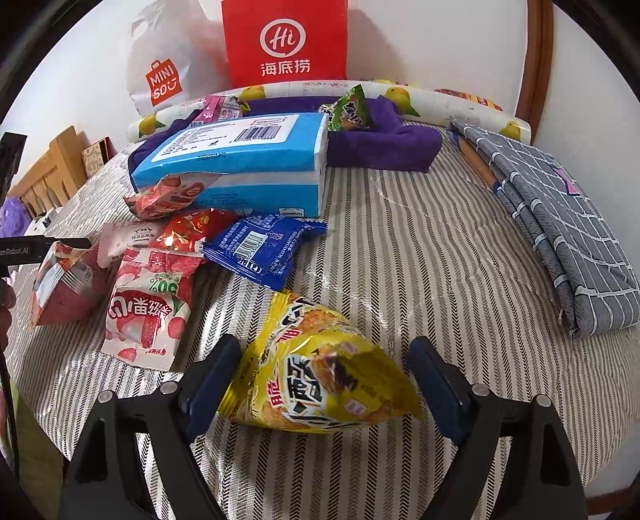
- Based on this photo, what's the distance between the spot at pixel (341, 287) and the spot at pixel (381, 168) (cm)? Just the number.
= 15.1
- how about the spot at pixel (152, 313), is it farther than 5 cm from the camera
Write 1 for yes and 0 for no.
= 1
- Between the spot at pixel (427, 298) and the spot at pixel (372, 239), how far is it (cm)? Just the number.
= 5.5
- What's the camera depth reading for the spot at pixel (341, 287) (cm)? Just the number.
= 13.9
